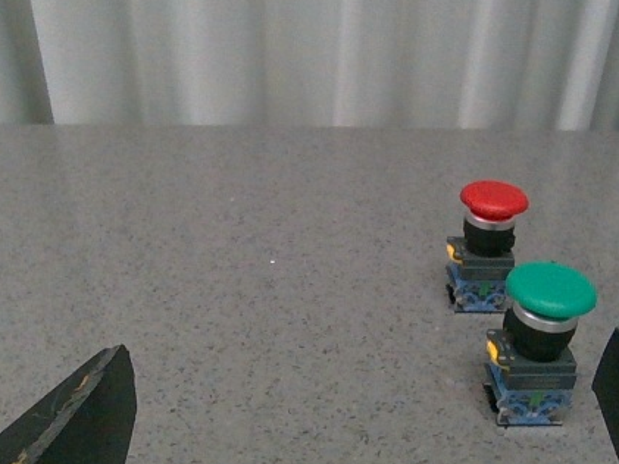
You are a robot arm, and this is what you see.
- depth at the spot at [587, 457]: 0.273 m
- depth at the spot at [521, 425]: 0.290 m
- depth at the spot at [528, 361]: 0.274 m
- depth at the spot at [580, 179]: 0.555 m
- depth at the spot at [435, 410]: 0.298 m
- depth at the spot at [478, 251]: 0.352 m
